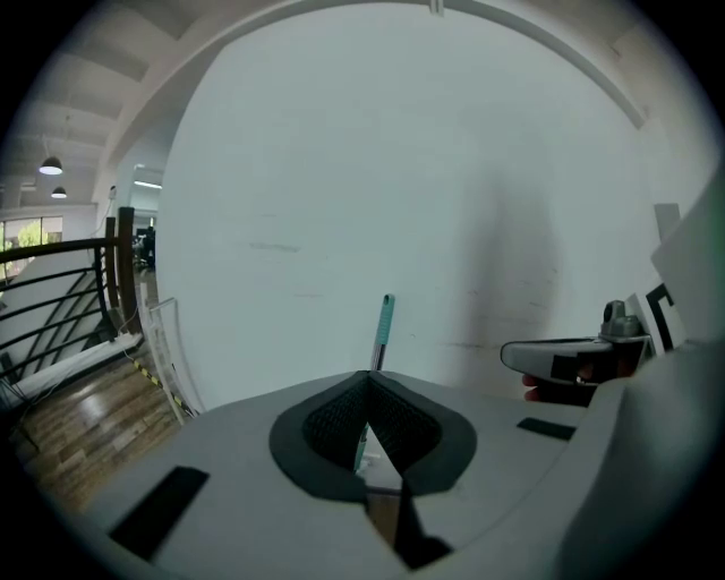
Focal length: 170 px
### What's the depth to the point at (249, 378)?
435 mm

### How much distance separates the camera from the point at (448, 248)?
305 mm

### From the camera's point of view, which is nearer: the point at (350, 154) or the point at (211, 303)?
The point at (350, 154)

### Quick one: depth of the point at (488, 305)?
311 mm

### Report the depth value at the point at (419, 280).
323 mm

### how far away is the point at (509, 236) from the camera in this shot
282 mm

